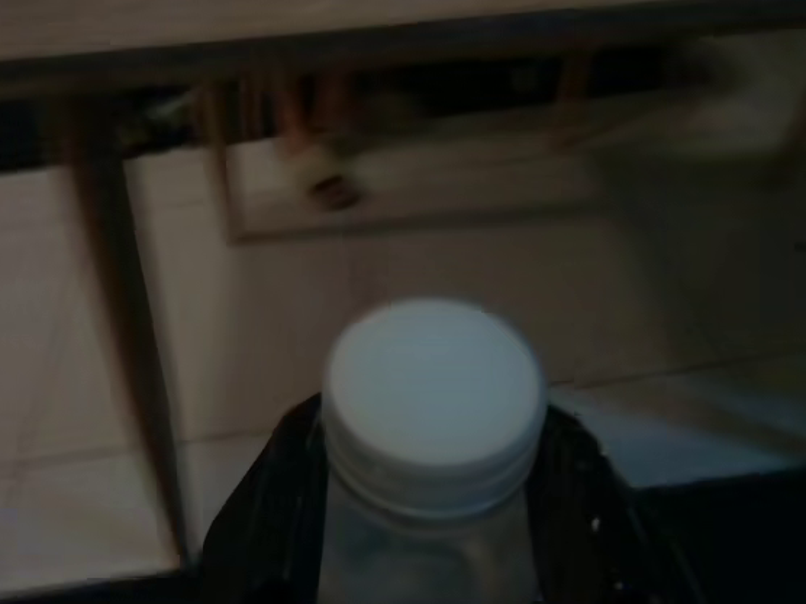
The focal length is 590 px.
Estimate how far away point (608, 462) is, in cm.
7.5
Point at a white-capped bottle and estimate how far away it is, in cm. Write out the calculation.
Pixel: (432, 429)
Edge pixels: (331, 472), (526, 476)
Size in pixels = √((526 - 331)² + (476 - 472)²) = 195 px
Physical size ≈ 2.6 cm
Depth = focal length × physical size / size in pixels = 590 × 2.6 / 195 = 7.9 cm
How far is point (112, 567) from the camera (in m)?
0.829
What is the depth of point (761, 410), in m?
0.903
